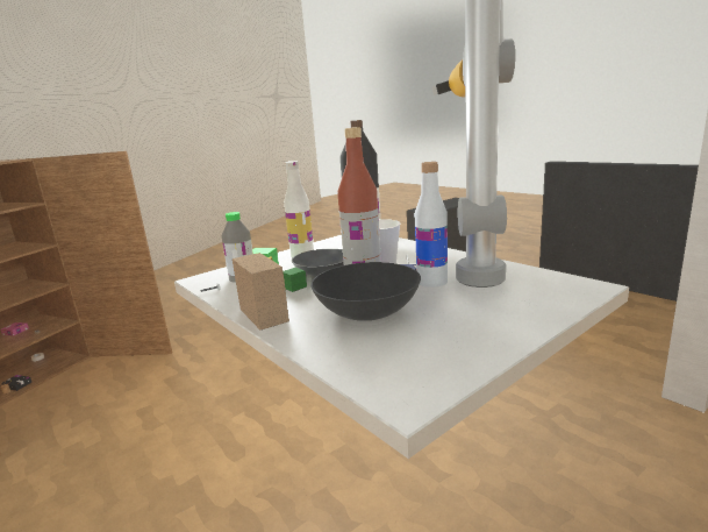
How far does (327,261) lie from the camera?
41.03 inches

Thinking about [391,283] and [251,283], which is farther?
[391,283]

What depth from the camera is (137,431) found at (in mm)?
1709

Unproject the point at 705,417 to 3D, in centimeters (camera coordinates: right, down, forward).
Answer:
(119.7, 51.6, 155.6)

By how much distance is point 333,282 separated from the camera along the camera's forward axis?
830 millimetres

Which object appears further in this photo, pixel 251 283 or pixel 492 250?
pixel 492 250

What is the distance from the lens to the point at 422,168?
82.0 centimetres

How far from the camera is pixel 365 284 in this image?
848 millimetres

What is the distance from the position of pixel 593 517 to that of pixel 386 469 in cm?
58.0

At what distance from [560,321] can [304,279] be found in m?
0.472

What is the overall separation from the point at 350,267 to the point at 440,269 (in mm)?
170

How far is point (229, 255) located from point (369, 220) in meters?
0.319

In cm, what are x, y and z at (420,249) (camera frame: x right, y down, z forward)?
(12.5, -3.1, 85.6)

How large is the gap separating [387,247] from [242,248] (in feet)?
1.009

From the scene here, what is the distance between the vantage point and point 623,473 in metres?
1.353

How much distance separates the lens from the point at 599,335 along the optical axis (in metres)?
2.132

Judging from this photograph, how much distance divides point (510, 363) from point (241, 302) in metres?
0.468

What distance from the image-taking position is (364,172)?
84.2cm

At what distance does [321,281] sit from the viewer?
810 mm

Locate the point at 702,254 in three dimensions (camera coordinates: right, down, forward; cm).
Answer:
(111.4, -3.7, 145.7)
